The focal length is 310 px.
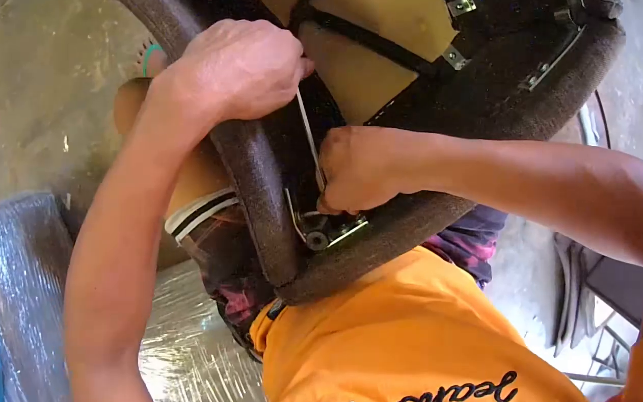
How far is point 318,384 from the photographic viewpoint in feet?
0.777

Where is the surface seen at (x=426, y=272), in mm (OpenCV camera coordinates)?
(114, 78, 322)

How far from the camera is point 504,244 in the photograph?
102.0cm

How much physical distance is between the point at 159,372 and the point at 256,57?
0.553 m

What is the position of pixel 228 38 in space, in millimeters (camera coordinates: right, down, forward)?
(-66, -113, 192)

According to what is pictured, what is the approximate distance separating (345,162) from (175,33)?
18.1 cm

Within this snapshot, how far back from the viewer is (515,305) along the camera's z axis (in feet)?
3.621

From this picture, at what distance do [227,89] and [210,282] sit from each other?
30.0 centimetres

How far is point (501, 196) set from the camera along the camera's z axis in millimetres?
176

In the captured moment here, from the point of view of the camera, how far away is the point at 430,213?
24.8 centimetres

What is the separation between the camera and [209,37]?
0.195 m

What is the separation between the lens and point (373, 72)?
0.551 m

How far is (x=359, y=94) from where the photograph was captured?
57.1cm

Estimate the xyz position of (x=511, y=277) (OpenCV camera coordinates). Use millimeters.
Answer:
(749, 310, 1052)

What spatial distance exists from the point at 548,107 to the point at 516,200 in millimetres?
96

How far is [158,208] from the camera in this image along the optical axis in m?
0.179
